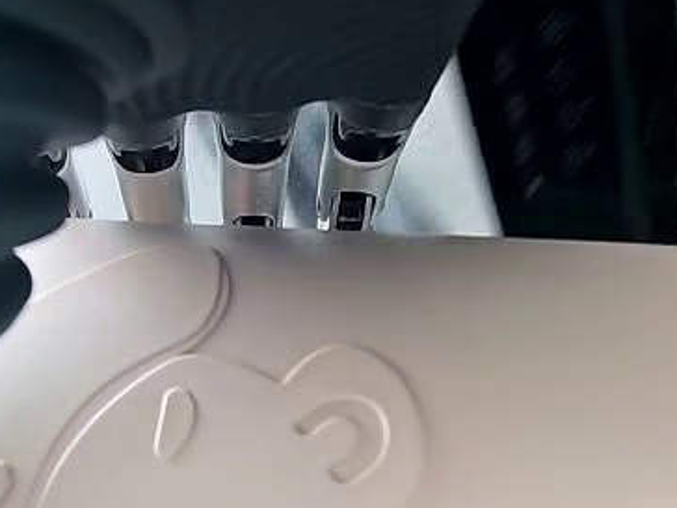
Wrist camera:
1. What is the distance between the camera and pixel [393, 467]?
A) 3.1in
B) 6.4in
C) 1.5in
A
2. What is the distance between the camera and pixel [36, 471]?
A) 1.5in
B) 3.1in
B
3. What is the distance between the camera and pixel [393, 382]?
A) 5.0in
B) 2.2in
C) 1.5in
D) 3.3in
D
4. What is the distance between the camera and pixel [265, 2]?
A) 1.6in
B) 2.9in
B
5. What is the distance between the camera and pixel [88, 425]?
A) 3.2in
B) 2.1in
A
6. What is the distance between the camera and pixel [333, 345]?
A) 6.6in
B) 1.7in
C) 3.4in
C
